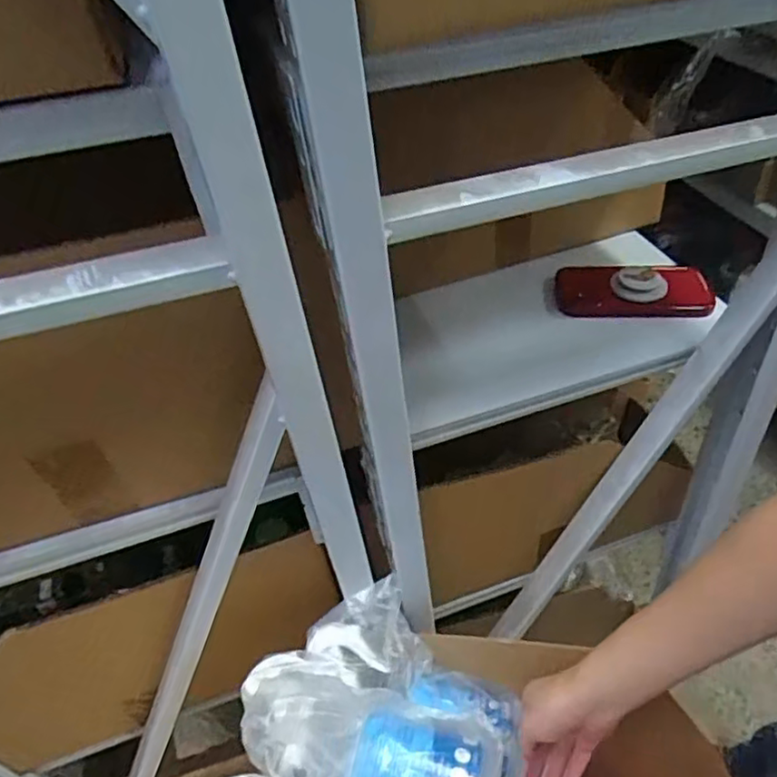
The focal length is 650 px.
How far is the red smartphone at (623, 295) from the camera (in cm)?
66.8
